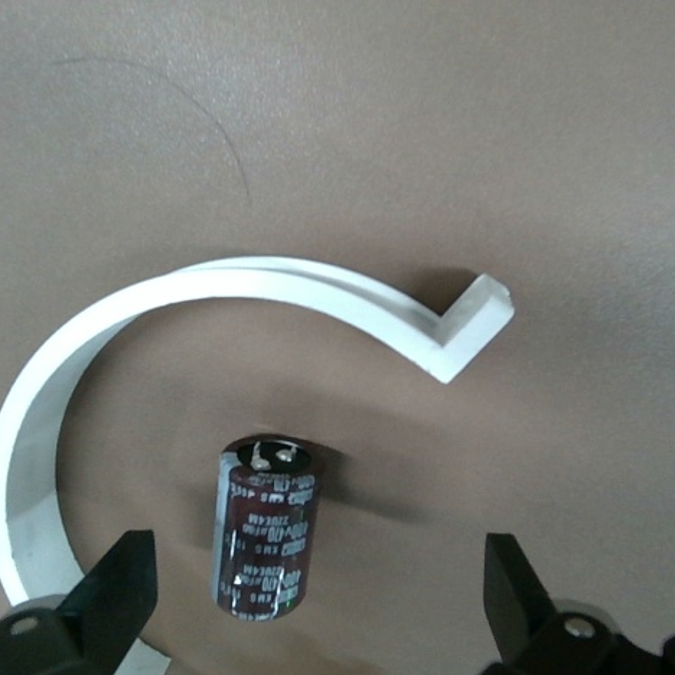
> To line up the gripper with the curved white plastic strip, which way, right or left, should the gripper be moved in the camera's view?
left
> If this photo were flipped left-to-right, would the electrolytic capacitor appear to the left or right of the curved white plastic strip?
left
